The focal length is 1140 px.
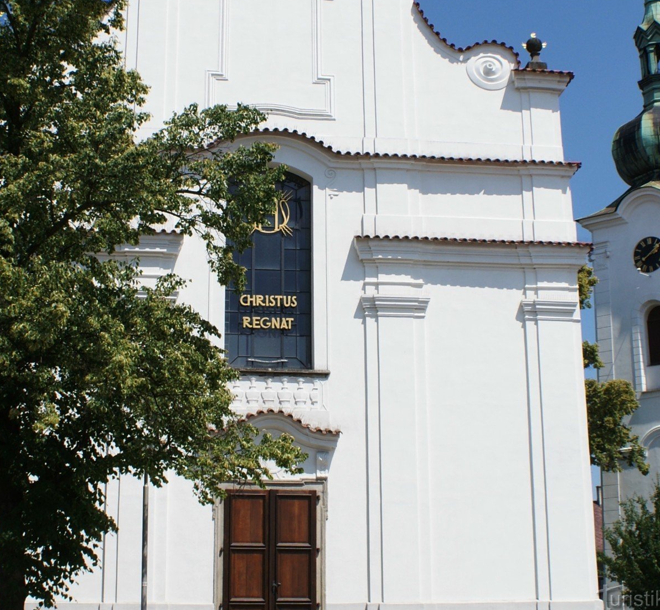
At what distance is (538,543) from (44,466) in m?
8.53

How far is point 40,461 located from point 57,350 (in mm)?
1166

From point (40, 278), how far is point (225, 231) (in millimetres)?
2244

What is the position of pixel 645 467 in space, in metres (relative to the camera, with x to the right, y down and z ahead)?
(7.90, 4.05, 28.77)

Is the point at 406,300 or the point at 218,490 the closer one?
the point at 218,490

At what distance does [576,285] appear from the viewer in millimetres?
18152

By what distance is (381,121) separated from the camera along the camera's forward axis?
1844cm

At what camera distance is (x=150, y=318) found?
11.4 metres

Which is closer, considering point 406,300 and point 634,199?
point 406,300

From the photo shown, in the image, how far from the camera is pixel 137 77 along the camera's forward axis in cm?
1225

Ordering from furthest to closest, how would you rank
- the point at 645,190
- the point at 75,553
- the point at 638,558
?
the point at 645,190 → the point at 638,558 → the point at 75,553

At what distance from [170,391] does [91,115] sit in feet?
9.56

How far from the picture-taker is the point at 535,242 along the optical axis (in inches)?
710

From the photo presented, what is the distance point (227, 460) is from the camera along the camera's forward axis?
11.8 m

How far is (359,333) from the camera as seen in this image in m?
17.5

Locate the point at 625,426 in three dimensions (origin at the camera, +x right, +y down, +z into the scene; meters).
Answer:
(7.92, 3.26, 30.80)

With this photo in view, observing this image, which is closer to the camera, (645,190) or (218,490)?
(218,490)

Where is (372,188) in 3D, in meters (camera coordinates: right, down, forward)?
(0.68, -1.86, 18.11)

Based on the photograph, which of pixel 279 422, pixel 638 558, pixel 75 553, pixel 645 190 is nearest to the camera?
pixel 75 553

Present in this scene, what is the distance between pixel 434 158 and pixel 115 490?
281 inches

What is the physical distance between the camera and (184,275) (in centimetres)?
1733

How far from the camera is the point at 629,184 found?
36.5 meters

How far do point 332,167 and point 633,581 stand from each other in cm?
1392
